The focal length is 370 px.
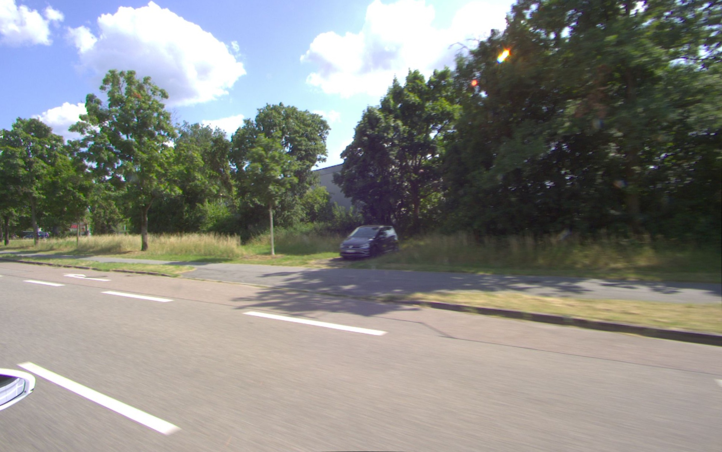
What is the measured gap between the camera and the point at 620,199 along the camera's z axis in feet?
53.5

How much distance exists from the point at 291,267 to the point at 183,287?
200 inches

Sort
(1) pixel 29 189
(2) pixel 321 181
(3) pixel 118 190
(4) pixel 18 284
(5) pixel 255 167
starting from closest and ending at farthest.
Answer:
(4) pixel 18 284, (5) pixel 255 167, (3) pixel 118 190, (1) pixel 29 189, (2) pixel 321 181

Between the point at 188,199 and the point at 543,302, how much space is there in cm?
5814

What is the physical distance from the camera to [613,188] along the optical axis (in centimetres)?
1647

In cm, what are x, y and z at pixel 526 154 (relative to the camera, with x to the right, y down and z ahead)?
(582, -265, 1299)

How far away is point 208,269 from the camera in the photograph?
15.9 meters

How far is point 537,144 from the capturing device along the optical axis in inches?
505

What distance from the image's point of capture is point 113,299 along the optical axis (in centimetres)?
907

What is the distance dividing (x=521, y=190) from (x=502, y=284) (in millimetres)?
7834

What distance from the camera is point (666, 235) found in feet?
47.8

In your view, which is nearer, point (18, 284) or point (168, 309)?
point (168, 309)

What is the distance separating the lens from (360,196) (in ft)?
83.6

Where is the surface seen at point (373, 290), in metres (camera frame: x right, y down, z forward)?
(0.34, 1.51, 10.04)

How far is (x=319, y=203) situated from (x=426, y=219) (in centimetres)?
1770

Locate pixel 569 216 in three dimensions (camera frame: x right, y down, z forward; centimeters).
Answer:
(869, -67, 1544)

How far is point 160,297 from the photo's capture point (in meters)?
9.24

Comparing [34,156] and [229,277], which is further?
[34,156]

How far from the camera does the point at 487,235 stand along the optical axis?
17.6 meters

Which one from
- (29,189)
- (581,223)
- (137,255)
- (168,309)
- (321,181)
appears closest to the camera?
(168,309)

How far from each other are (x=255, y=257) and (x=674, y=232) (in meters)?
18.8

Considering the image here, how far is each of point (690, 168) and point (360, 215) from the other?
79.9 ft

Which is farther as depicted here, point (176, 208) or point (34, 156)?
point (176, 208)
